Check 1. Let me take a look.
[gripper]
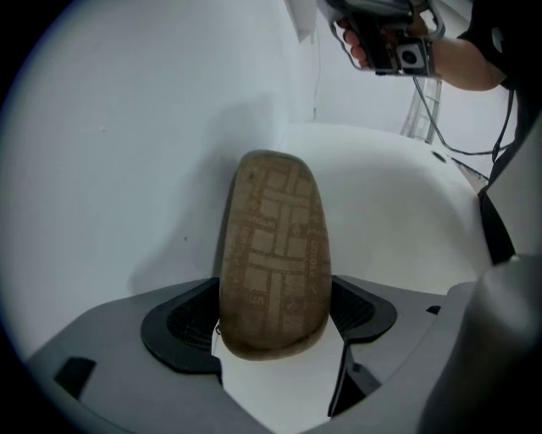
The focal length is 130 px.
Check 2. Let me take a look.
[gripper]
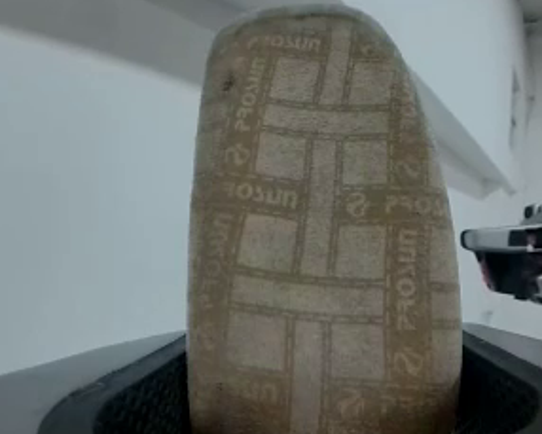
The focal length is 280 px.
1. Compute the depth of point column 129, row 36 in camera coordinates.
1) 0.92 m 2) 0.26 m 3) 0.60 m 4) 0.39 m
4
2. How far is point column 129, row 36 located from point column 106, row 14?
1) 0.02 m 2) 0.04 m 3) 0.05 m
3
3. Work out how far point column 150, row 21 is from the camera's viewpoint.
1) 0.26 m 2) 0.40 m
2
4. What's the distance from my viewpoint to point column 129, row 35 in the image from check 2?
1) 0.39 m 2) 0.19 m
1
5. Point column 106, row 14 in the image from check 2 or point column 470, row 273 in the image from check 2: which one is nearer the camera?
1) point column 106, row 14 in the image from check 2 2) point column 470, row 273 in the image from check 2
1
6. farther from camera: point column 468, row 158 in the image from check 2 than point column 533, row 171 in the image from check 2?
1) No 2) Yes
1
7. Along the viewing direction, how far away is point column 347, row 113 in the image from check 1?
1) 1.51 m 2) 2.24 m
1
